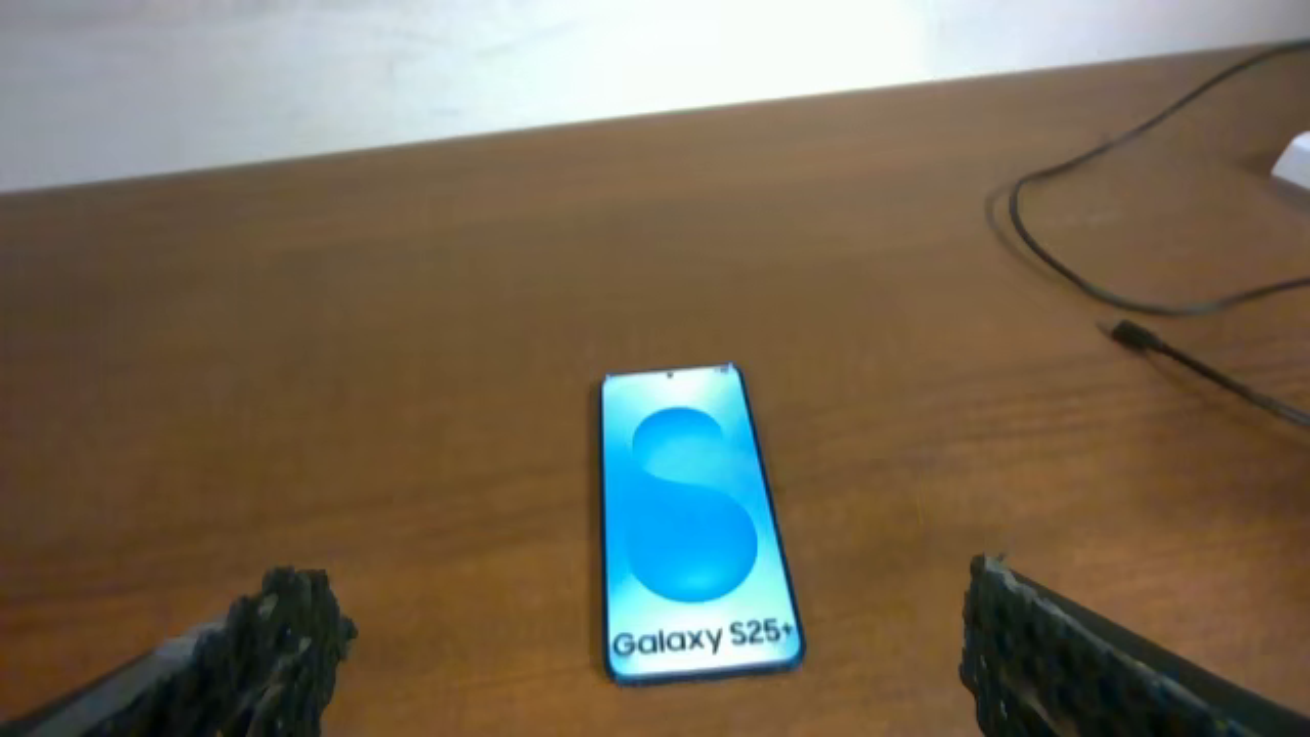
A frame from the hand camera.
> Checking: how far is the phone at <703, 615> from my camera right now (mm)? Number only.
257
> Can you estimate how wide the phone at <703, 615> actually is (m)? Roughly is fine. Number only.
0.07
